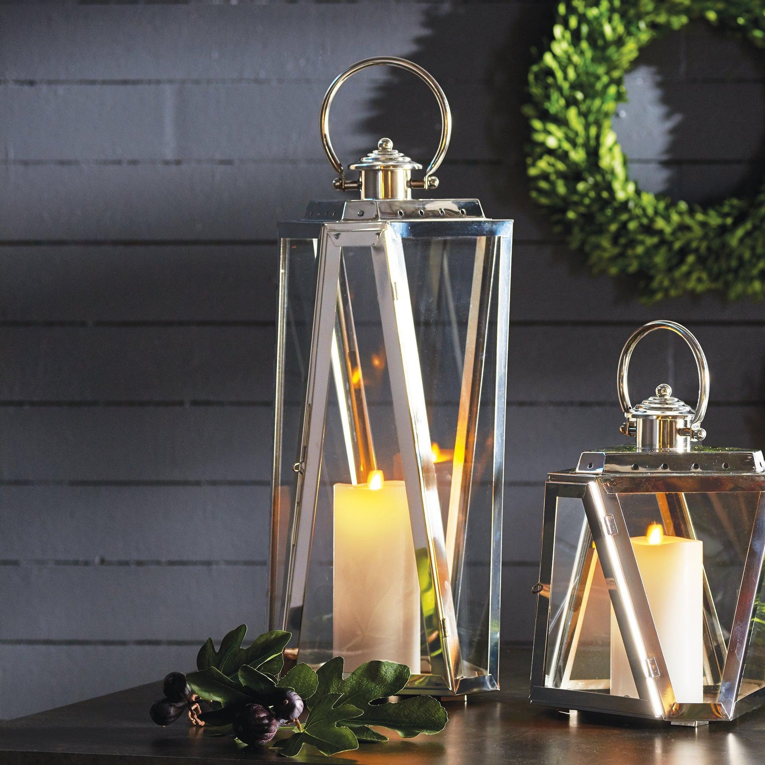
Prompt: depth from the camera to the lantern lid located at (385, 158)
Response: The depth is 1.29m.

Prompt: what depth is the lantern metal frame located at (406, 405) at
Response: I'd say 1.25m.

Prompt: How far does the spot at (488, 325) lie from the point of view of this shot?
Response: Maybe 1.28m.

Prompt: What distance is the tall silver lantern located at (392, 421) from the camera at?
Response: Approximately 1.26m.

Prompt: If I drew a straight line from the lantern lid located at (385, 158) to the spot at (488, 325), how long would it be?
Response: They're about 0.18m apart.

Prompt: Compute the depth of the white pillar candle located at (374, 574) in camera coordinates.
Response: About 1.25m from the camera.

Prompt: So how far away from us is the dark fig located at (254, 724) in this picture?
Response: About 1.11m from the camera.

